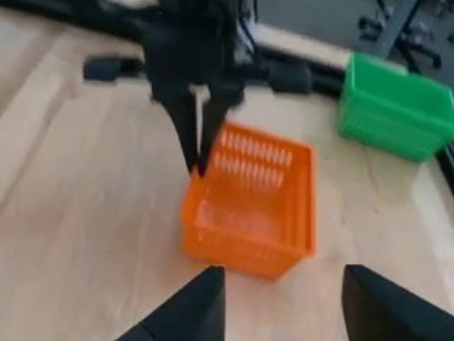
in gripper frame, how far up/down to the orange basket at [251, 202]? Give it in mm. Down 106 millimetres.
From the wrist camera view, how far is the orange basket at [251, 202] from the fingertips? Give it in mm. Around 360 millimetres.
